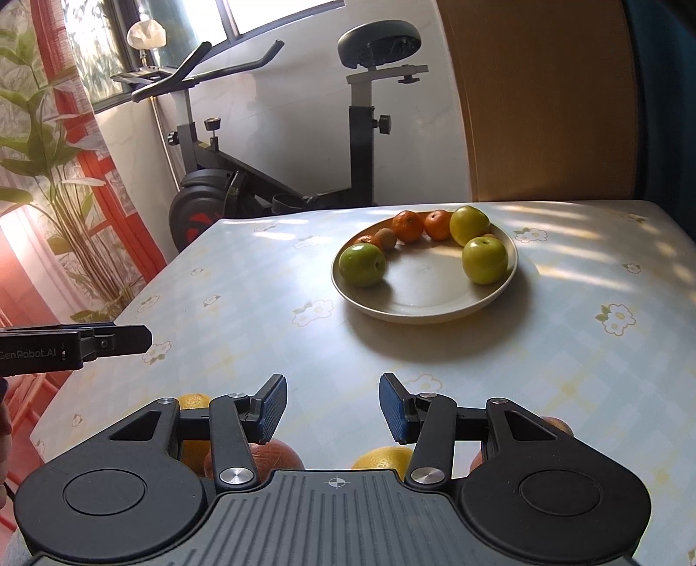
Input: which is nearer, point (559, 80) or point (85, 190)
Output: point (559, 80)
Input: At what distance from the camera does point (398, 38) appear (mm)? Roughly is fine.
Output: 535
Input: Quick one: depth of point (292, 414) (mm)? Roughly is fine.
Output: 249
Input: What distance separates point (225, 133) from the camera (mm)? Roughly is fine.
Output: 1148
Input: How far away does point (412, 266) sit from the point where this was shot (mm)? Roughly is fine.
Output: 351
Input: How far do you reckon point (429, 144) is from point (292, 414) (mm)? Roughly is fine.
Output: 1031
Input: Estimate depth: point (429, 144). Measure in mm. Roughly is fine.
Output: 979
